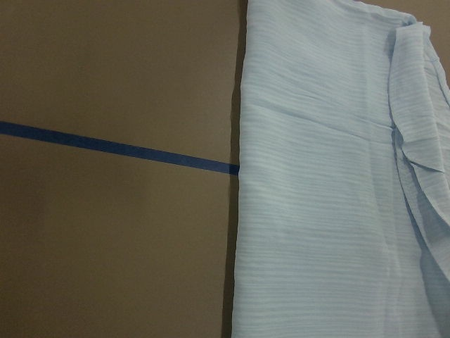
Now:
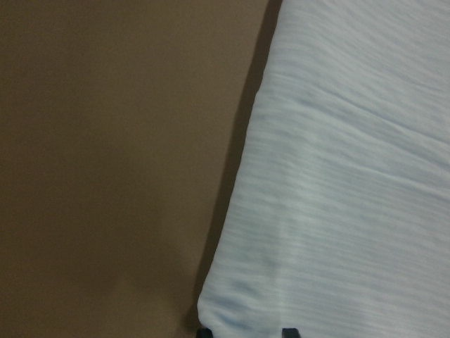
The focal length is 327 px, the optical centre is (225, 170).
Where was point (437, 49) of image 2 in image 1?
[326, 297]
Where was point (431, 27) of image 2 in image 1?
[320, 285]
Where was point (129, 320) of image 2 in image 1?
out of view
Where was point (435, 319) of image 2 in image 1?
out of view
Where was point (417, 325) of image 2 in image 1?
out of view
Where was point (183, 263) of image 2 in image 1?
out of view
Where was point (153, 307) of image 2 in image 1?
out of view
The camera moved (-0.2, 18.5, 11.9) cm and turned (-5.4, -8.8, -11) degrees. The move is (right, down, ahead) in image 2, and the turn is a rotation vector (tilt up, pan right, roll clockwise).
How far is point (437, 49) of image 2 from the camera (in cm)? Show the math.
Match in image 1: (326, 297)
Lens distortion: small
Corrected for the turn = (326, 297) rotated by (5.4, 8.8, 11) degrees = (355, 291)
Parallax in y = 291 - 49 = 242 px
Pixels from centre = 291 - 170 = 121 px
Depth = (focal length * move down - pixels from centre * move ahead) / parallax = (327 * 18.5 - 121 * 11.9) / 242 = (6049.5 - 1439.9) / 242 = 4609.6 / 242 = 19.0 cm
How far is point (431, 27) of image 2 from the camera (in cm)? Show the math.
Match in image 1: (320, 285)
Lens distortion: small
Corrected for the turn = (320, 285) rotated by (5.4, 8.8, 11) degrees = (351, 278)
Parallax in y = 278 - 27 = 251 px
Pixels from centre = 278 - 170 = 108 px
Depth = (focal length * move down - pixels from centre * move ahead) / parallax = (327 * 18.5 - 108 * 11.9) / 251 = (6049.5 - 1285.2) / 251 = 4764.3 / 251 = 19.0 cm
